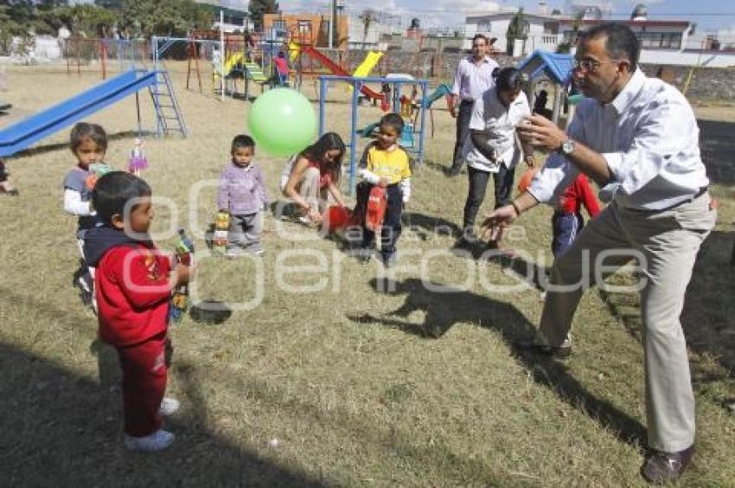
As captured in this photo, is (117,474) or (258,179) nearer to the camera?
(117,474)

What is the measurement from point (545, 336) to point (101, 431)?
2.76m

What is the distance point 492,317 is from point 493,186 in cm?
460

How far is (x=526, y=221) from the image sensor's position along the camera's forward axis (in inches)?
283

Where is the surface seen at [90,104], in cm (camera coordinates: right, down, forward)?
(-478, -241, 1013)

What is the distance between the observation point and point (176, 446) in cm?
299

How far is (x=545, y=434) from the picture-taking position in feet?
10.6

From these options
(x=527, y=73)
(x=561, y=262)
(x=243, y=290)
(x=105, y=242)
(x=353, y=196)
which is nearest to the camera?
(x=105, y=242)

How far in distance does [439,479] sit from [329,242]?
3.48 m

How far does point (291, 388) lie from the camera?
354 centimetres

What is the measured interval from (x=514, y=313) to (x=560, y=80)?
7.00m

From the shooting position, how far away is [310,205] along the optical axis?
6.26m

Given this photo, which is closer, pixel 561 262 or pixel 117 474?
pixel 117 474

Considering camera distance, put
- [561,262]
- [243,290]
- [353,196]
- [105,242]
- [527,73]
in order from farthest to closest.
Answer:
[527,73] > [353,196] > [243,290] > [561,262] > [105,242]

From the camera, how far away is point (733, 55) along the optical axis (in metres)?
52.6

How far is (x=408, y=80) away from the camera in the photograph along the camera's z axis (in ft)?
28.6

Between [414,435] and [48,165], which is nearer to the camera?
[414,435]

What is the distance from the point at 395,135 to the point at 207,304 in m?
2.22

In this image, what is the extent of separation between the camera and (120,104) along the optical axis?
54.3ft

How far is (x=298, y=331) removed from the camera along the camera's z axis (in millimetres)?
4215

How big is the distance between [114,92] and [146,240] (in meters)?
8.78

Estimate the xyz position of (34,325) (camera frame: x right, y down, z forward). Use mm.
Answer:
(-2306, 565, 4062)

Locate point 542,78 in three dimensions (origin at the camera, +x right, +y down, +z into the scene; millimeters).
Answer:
(4322, -4087, 14492)
